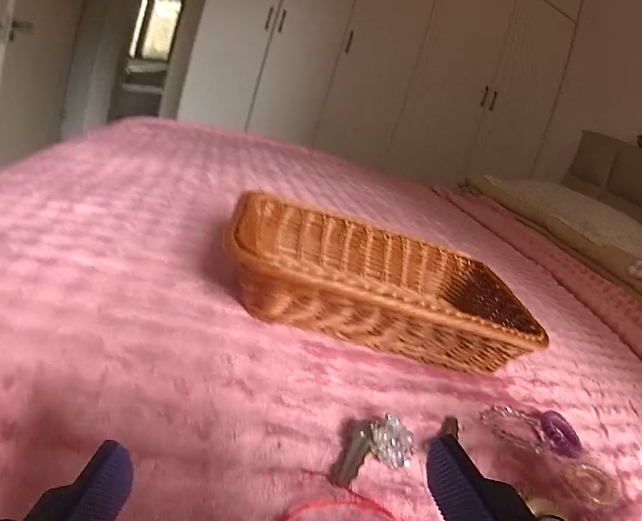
Is it the case that the surface at (7, 204) is closer to the camera than the wicker basket at (371, 290)?
(A) No
(B) Yes
(A)

Give me the depth of the pink bed at (20, 317).
(A) 155 mm
(B) 226 mm
(B)

what's the real distance the pink bed at (20, 317) to the wicker basket at (371, 290)
(A) 1103 mm
(B) 112 mm
(C) 240 mm
(D) 515 mm
(C)

I want to know how far the surface at (161, 346) is from the surface at (406, 130).
(A) 10562 mm
(B) 23118 mm
(C) 2205 mm
(D) 4826 mm
(C)

Is the surface at (296, 213) less than 800 mm out from the lens?
(A) Yes
(B) No
(A)

